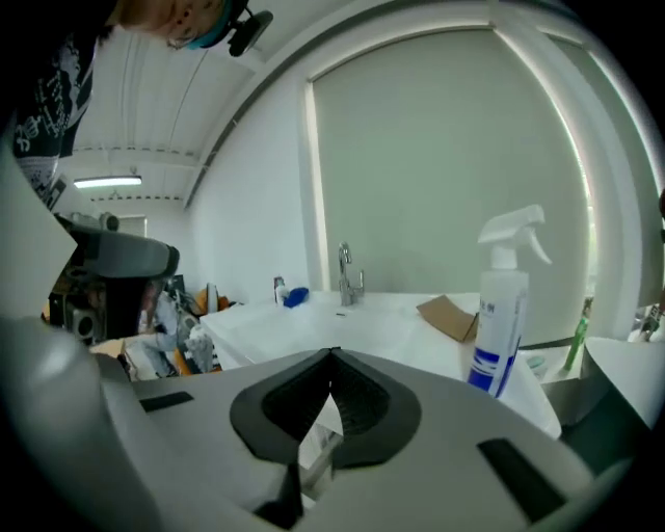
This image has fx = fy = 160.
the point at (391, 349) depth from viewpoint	13 in.
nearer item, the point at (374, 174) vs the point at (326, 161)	The point at (374, 174).
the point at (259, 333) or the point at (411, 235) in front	The point at (259, 333).
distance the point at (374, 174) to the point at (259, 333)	36 in.
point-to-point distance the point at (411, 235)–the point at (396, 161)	16 in.
